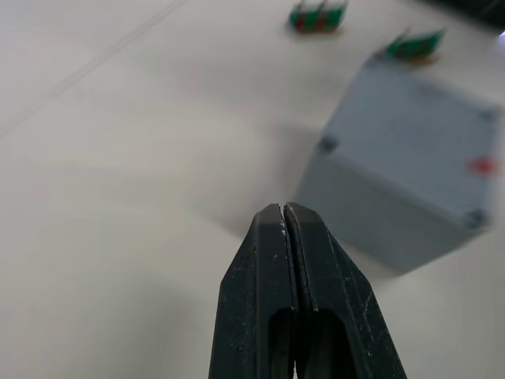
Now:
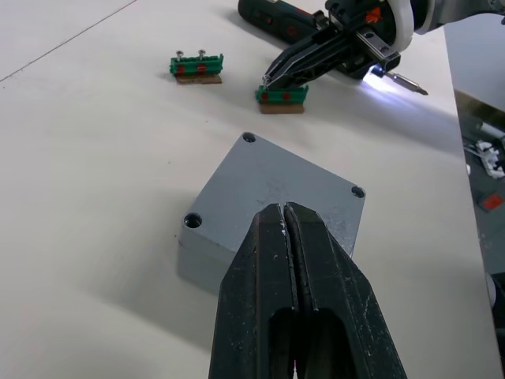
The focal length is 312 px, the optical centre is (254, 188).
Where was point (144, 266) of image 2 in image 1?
hidden
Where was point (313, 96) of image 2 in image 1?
[446, 47]
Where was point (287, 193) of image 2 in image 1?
[453, 140]
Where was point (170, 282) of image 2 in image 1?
hidden
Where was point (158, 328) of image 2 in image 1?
hidden
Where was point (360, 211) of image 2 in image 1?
out of view
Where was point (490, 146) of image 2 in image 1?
out of view
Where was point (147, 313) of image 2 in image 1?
hidden
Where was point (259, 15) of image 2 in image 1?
out of view
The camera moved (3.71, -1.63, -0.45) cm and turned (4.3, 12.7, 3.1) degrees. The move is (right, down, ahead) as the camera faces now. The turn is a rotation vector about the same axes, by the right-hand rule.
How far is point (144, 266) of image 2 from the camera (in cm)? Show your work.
In image 1: hidden, so can't triangulate
Depth ~ 16.3 cm
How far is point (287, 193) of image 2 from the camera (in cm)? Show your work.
In image 1: (453, 140)
Lens distortion: small
Without the rotation = (453, 140) rotated by (-4.3, -12.7, -3.1) degrees = (363, 160)
Parallax in x = 363 - 287 = 76 px
Pixels from centre = 363 - 254 = 109 px
Depth = (focal length * move right - pixels from centre * move ahead) / parallax = (312 * 3.71 - 109 * (-0.45)) / 76 = (1157.52 - (-49.05)) / 76 = 1206.57 / 76 = 15.9 cm
